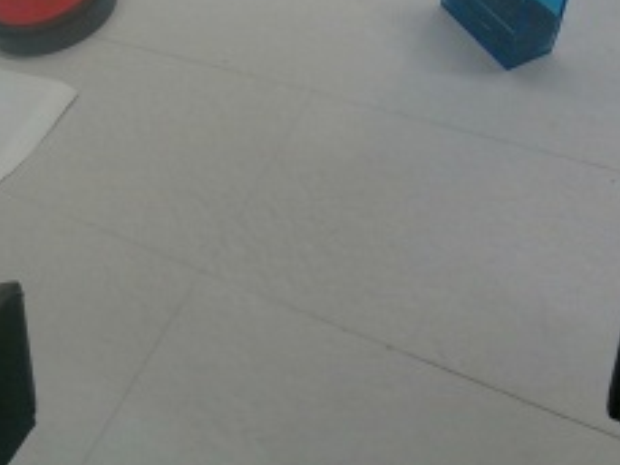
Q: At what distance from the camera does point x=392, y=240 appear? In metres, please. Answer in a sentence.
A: The distance between the camera and point x=392, y=240 comes out to 0.206 m.
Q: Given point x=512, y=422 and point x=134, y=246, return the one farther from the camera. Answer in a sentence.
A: Between point x=134, y=246 and point x=512, y=422, the one that lies farther from the camera is point x=134, y=246.
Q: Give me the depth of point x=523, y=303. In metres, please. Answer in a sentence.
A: Relative to the camera, point x=523, y=303 sits at a depth of 0.190 m.
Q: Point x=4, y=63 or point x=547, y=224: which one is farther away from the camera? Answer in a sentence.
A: Seen from the camera, of point x=4, y=63 and point x=547, y=224 the further one is point x=4, y=63.
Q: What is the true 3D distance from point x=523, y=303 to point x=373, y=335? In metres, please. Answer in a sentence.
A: Point x=523, y=303 and point x=373, y=335 are 0.048 m apart.
